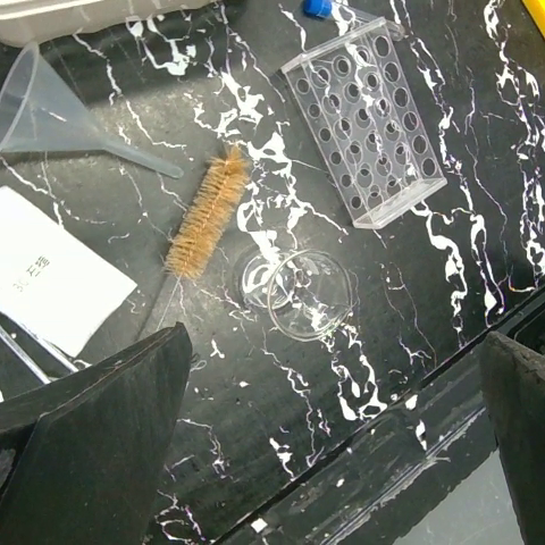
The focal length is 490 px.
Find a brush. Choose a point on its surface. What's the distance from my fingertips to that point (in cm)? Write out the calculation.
Where the fingertips would meet: pixel (330, 335), depth ≈ 14.9 cm
Brush: pixel (221, 190), depth ≈ 32.1 cm
Forward = object depth - fingertip depth = 32.1 - 14.9 = 17.2 cm
Right of the fingertips ≈ -7.4 cm
Down from the fingertips ≈ -7.5 cm
Total distance = sqrt(forward^2 + right^2 + down^2) = sqrt(17.2^2 + (-7.4)^2 + (-7.5)^2) = 20.2 cm
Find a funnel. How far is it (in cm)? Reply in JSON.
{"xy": [41, 122], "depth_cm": 24.7}
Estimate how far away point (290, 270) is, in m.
0.37
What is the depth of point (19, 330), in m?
0.29
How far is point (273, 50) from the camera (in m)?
0.34
